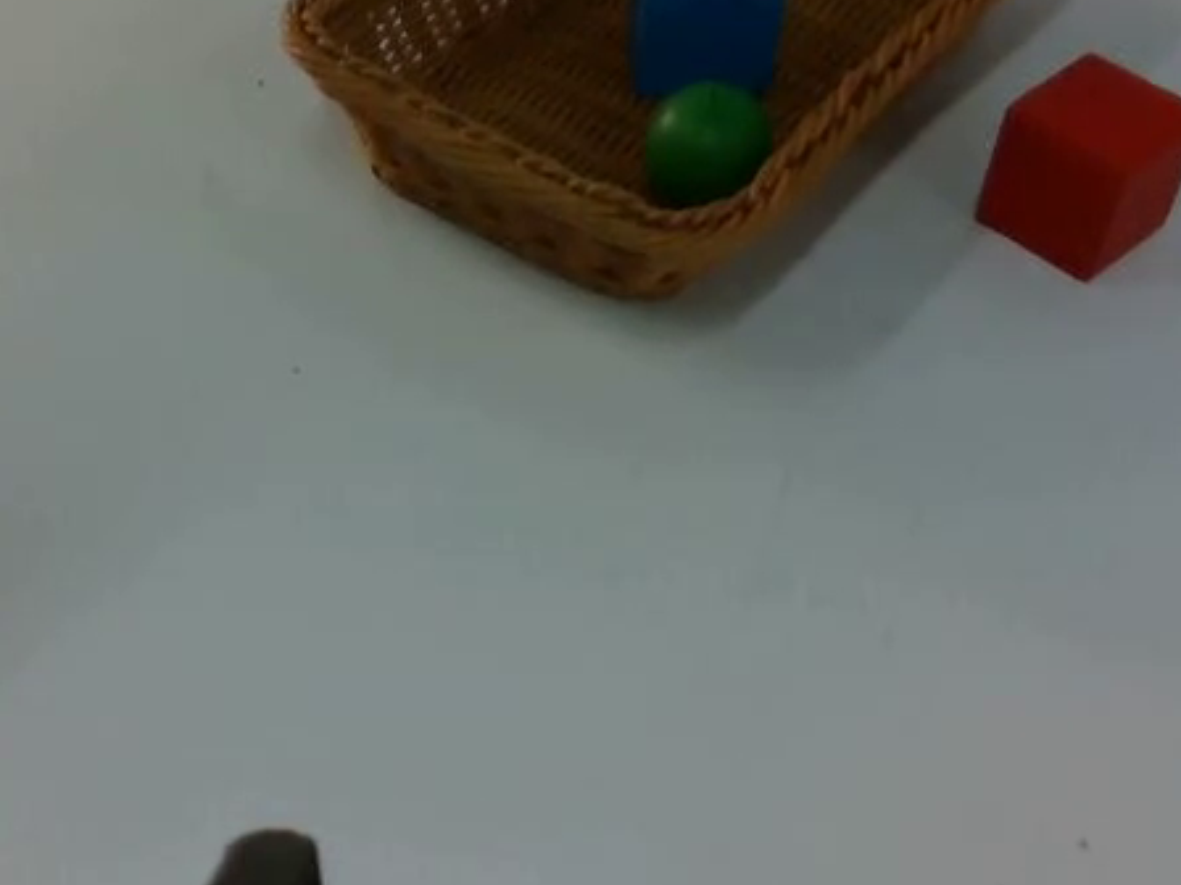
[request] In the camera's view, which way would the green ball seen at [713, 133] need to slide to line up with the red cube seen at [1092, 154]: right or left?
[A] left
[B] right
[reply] [B]
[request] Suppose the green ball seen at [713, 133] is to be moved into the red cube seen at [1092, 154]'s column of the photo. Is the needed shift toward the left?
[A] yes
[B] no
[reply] [B]
